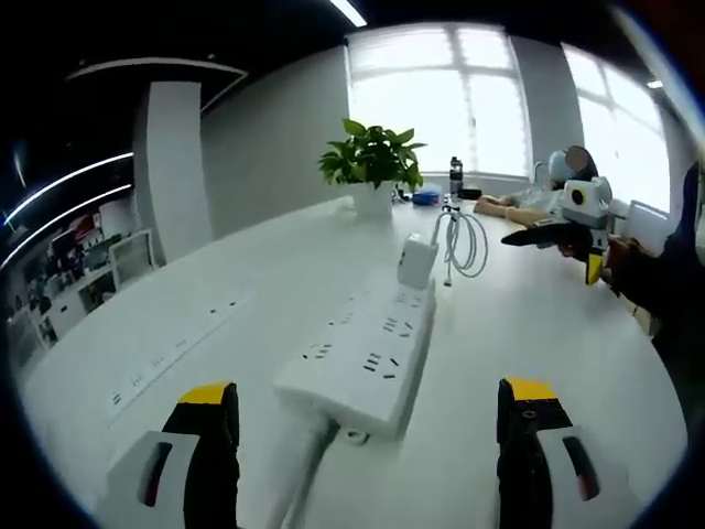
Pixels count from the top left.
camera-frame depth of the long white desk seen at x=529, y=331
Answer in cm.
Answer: 19.7 centimetres
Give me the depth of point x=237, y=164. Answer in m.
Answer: 2.521 metres
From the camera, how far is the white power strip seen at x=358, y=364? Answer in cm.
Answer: 15.3 centimetres
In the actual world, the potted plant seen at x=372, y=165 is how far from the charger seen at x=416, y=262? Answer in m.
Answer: 0.542 metres
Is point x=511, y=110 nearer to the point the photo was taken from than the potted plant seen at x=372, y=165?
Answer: No
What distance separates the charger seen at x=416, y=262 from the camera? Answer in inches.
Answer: 9.6 inches
